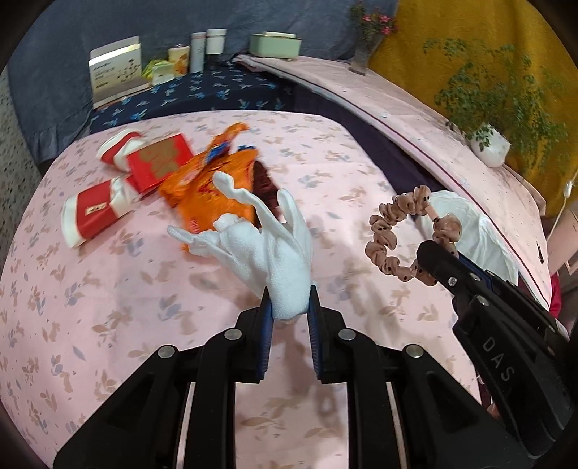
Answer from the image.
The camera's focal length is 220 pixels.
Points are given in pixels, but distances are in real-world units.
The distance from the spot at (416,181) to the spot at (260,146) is 47.1 centimetres.
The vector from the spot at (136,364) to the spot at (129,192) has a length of 21.0 centimetres.
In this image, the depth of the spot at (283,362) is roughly 16.4 centimetres.
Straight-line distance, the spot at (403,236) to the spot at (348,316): 14.4 centimetres.
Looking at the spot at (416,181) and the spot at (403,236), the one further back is the spot at (416,181).
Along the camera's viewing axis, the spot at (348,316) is 19.8 centimetres out.
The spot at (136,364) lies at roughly 13.3 centimetres from the camera.
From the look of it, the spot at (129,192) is 23.3 centimetres from the camera.
